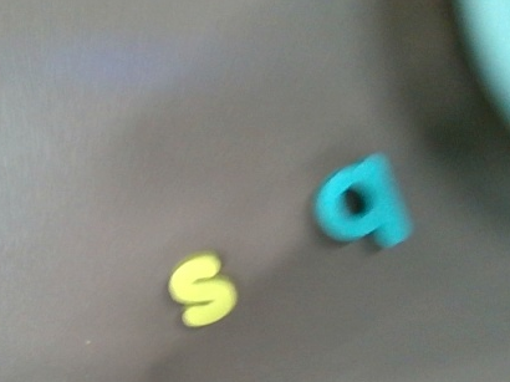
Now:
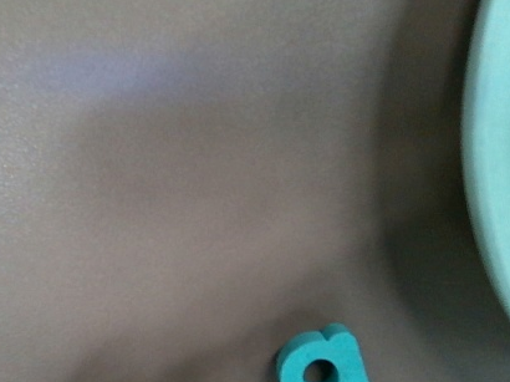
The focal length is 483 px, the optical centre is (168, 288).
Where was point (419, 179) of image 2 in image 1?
[422, 13]
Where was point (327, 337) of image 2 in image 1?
[357, 163]
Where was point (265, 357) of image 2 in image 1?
[305, 195]
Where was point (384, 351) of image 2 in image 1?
[408, 177]
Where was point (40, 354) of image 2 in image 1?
[111, 214]
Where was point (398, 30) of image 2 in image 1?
out of view
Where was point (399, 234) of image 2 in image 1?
[409, 66]
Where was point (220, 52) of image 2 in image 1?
out of view
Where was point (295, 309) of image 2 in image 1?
[326, 146]
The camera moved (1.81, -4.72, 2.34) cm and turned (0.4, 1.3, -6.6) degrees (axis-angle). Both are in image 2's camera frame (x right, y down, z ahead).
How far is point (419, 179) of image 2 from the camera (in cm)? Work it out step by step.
Same point in image 1: (422, 13)
Lens distortion: small
Without the rotation = (422, 13) rotated by (-0.4, -1.3, 6.6) degrees = (436, 51)
Parallax in y = 51 - 179 = -128 px
Pixels from centre = 51 - 288 = -237 px
Depth = (focal length * move down - pixels from centre * move ahead) / parallax = (483 * (-4.72) - (-237) * 2.34) / (-128) = (-2279.76 - (-554.58)) / (-128) = -1725.18 / (-128) = 13.5 cm
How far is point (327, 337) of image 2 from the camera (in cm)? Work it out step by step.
Same point in image 1: (357, 163)
Lens distortion: small
Without the rotation = (357, 163) rotated by (-0.4, -1.3, 6.6) degrees = (357, 189)
Parallax in y = 189 - 337 = -148 px
Pixels from centre = 189 - 288 = -99 px
Depth = (focal length * move down - pixels from centre * move ahead) / parallax = (483 * (-4.72) - (-99) * 2.34) / (-148) = (-2279.76 - (-231.66)) / (-148) = -2048.1 / (-148) = 13.8 cm
